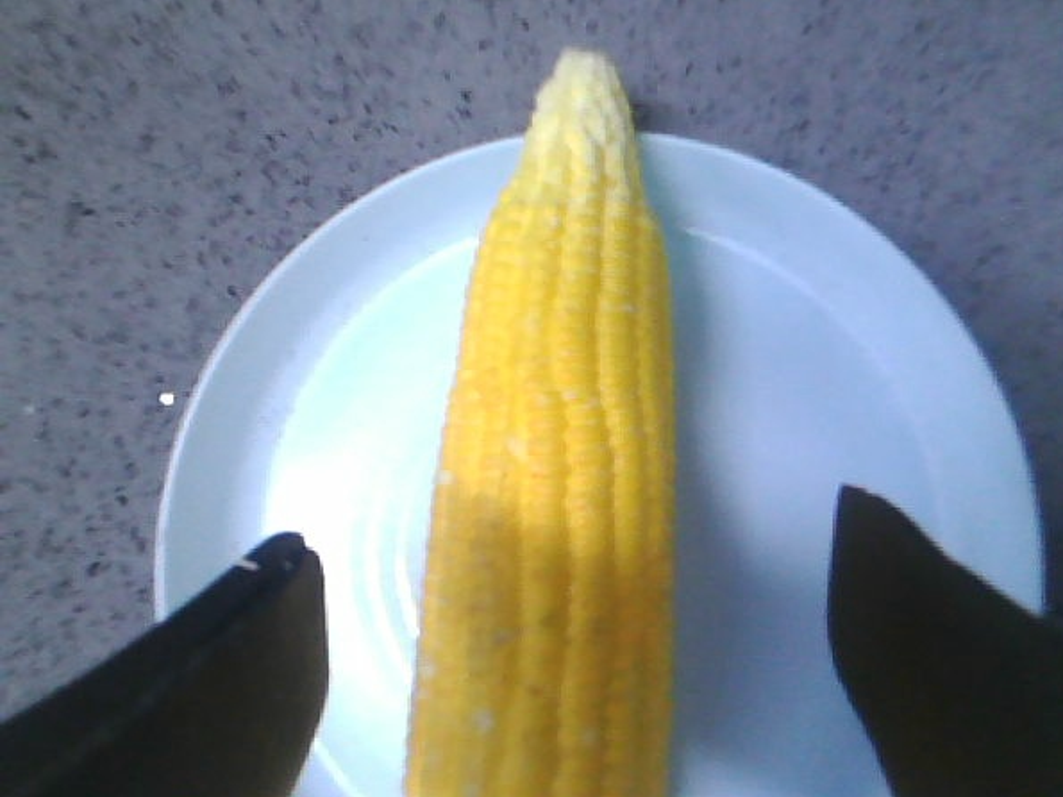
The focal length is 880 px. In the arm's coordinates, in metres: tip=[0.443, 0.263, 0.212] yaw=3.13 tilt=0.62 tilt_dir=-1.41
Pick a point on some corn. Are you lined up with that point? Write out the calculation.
Corn: pixel (542, 690)
Going straight down, the gripper lands at: (618, 585)
Gap right in the image ≈ -0.014 m
Gap up in the image ≈ -0.017 m
Image right, in the arm's axes = (cos(yaw), sin(yaw)) = (cos(3.13), sin(3.13)) = (-1.000, 0.012)
Image up, in the arm's axes = (-sin(yaw), cos(yaw)) = (-0.012, -1.000)
Move = gap right × image right + gap up × image up = -0.014 × (-1.000, 0.012) + (-0.017) × (-0.012, -1.000) = (0.014, 0.017) m
New position = tip + move = (0.443, 0.263) + (0.014, 0.017) = (0.457, 0.280) m
Length of the move = √(0.014² + 0.017²) = 0.022 m
Lined up (within 0.02 m)? 0.022 ≥ 0.02, so no
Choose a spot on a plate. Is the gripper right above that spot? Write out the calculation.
Plate: pixel (831, 370)
Going straight down, the gripper lands at: (618, 585)
Gap right in the image ≈ 0.046 m
Gap up in the image ≈ 0.046 m
Image right, in the arm's axes = (cos(yaw), sin(yaw)) = (cos(3.13), sin(3.13)) = (-1.000, 0.012)
Image up, in the arm's axes = (-sin(yaw), cos(yaw)) = (-0.012, -1.000)
Move = gap right × image right + gap up × image up = 0.046 × (-1.000, 0.012) + 0.046 × (-0.012, -1.000) = (-0.047, -0.045) m
New position = tip + move = (0.443, 0.263) + (-0.047, -0.045) = (0.396, 0.218) m
Length of the move = √((-0.047)² + (-0.045)²) = 0.065 m
Lined up (within 0.02 m)? 0.065 ≥ 0.02, so no
